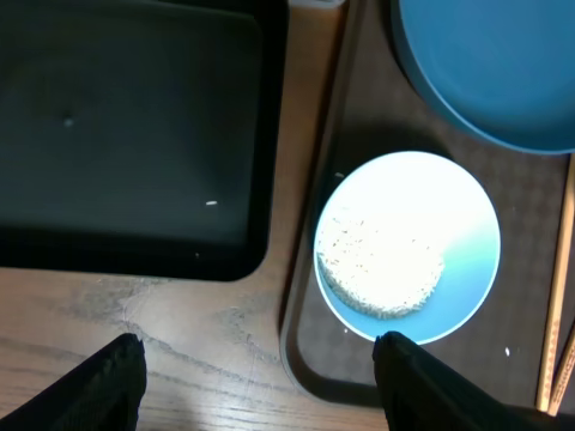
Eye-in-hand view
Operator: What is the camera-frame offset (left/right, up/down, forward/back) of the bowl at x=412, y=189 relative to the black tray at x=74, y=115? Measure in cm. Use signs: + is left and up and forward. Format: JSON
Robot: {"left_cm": -22.4, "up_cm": -4.8, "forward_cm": 0.7}
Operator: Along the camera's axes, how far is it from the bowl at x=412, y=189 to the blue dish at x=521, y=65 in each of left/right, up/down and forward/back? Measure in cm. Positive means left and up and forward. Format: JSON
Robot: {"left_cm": -9.2, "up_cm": 9.4, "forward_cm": 2.4}
